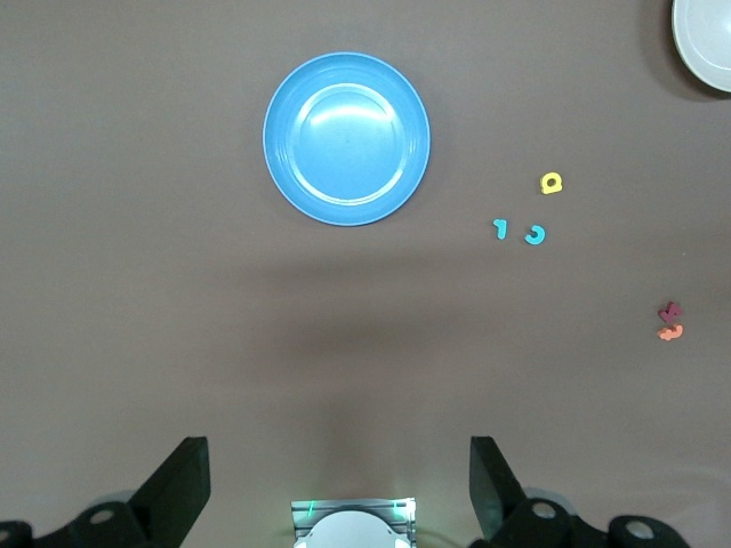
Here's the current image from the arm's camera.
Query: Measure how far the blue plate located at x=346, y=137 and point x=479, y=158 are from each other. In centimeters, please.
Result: approximately 16.7 cm
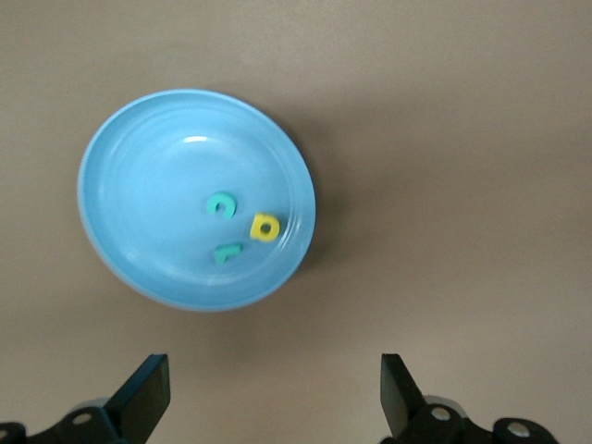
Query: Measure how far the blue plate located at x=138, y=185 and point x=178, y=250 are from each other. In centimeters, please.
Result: approximately 6.9 cm
